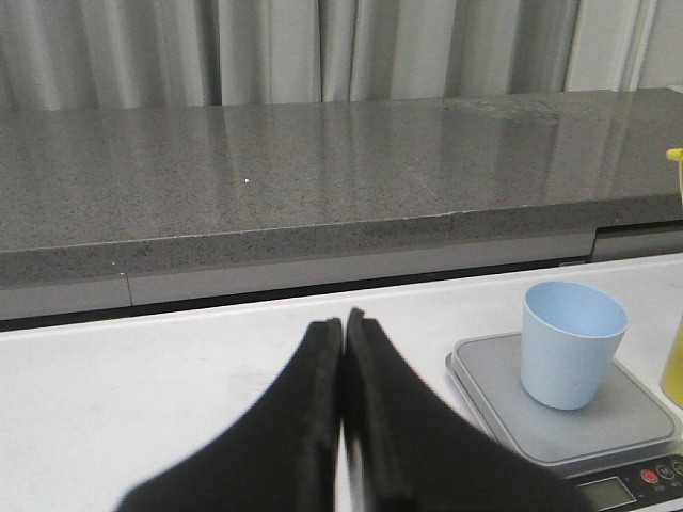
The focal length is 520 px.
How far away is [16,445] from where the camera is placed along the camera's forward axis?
1.426ft

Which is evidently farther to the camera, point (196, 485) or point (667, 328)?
point (667, 328)

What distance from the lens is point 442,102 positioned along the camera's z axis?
3.805ft

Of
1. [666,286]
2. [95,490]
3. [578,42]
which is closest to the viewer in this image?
[95,490]

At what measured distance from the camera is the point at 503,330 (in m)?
0.576

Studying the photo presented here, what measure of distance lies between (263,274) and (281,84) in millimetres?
640

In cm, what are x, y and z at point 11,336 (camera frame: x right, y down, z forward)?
(-35.2, 11.1, 56.1)

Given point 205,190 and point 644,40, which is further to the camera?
point 644,40

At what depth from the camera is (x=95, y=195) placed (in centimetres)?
66.4

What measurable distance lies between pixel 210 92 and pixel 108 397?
78.3 centimetres

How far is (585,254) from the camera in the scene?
713 mm

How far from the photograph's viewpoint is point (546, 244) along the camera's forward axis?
0.689m

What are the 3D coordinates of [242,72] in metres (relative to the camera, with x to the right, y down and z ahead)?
(-0.212, -0.342, 1.121)

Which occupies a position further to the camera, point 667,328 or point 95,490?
point 667,328

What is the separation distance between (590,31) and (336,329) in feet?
4.393

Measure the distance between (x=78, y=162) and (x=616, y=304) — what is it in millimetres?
724

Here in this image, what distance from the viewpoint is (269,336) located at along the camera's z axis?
1.847 ft

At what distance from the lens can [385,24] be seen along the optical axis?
1159mm

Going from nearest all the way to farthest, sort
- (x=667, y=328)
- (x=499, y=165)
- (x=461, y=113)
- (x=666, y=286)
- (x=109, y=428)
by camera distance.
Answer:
(x=109, y=428)
(x=667, y=328)
(x=666, y=286)
(x=499, y=165)
(x=461, y=113)

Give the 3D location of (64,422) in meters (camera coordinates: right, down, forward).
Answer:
(-0.240, 0.165, 0.457)

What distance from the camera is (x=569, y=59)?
1.253 meters

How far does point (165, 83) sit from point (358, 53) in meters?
0.416

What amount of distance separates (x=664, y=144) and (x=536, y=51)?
47.6 centimetres
